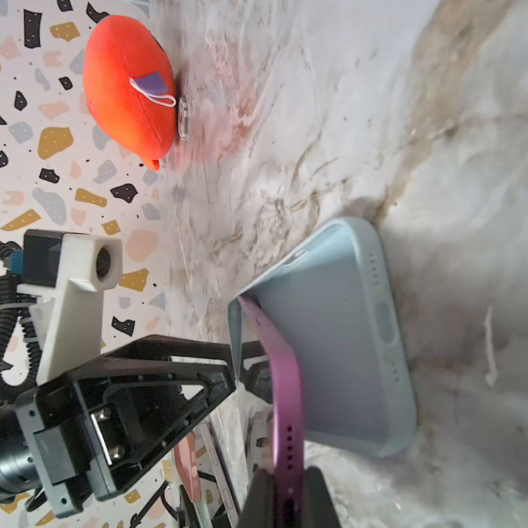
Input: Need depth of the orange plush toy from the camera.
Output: Depth: 351 millimetres.
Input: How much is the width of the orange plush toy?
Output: Approximately 89 millimetres.
